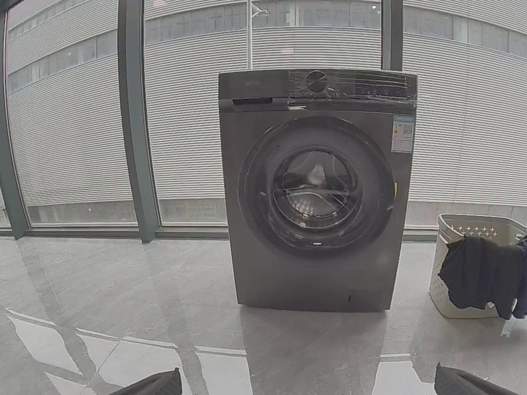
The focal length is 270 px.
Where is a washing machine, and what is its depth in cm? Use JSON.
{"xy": [318, 144], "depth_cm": 77.6}
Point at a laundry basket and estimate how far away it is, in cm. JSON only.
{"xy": [495, 228], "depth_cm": 102.0}
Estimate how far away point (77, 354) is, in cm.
74.3
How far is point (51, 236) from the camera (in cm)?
171.6
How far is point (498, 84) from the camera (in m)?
1.299
